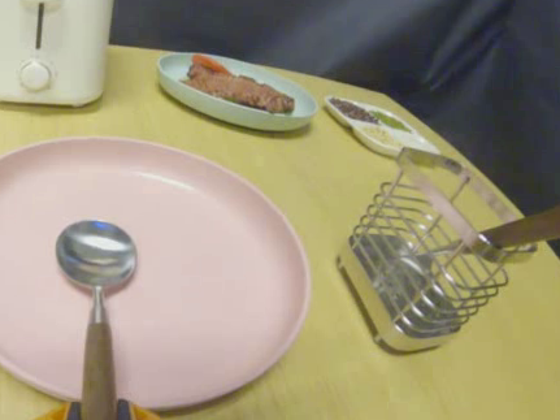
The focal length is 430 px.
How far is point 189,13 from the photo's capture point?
711mm

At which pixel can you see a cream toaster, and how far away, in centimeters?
(46, 27), 29.0 centimeters

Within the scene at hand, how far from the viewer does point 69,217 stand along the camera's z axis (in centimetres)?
23.2

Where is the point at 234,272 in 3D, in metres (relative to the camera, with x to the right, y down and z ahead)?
(-0.026, 0.042, 0.250)

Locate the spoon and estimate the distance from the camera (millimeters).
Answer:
(98, 303), 180 millimeters

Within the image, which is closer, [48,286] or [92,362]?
[92,362]

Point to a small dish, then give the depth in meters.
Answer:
(376, 122), 0.625 meters

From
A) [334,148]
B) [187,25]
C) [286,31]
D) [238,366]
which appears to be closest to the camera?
[238,366]

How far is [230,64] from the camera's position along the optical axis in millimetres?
594

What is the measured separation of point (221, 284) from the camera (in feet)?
0.782

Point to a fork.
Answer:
(533, 226)

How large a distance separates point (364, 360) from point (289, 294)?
6.8cm

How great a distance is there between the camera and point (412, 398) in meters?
0.229

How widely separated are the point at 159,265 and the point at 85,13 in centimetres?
25.4

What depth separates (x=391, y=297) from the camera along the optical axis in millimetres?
252

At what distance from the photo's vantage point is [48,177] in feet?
0.817

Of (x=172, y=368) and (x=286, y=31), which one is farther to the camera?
(x=286, y=31)

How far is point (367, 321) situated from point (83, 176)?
0.222 metres

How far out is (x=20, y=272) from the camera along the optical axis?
185 mm

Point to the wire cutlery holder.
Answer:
[417,256]

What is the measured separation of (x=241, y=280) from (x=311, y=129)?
0.345 metres

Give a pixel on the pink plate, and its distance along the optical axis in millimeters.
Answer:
(228, 277), 244 millimeters

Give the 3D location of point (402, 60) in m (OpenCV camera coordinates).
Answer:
(0.322, -0.392, 0.933)
